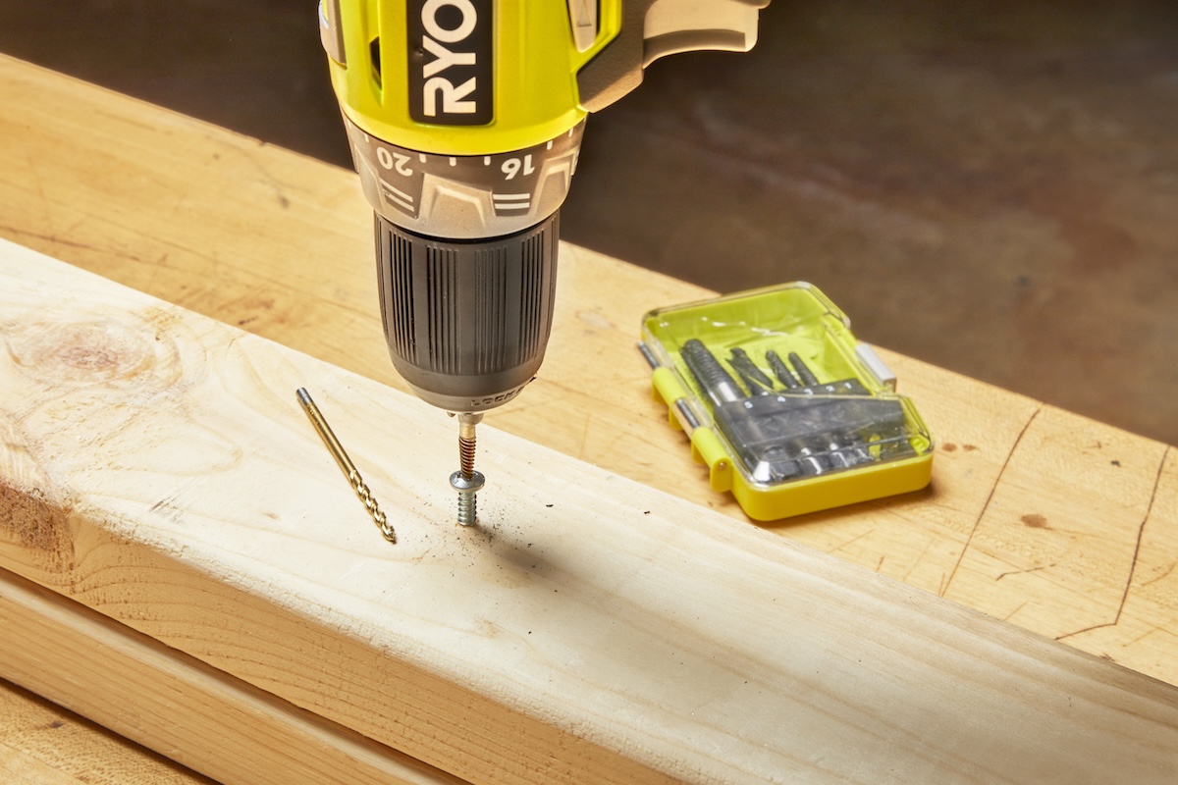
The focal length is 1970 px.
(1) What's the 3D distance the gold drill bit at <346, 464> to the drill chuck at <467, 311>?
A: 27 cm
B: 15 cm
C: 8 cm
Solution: C
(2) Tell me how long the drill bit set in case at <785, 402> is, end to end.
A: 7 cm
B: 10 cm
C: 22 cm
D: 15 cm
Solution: B
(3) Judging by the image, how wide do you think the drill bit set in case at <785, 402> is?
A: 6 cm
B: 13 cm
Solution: A
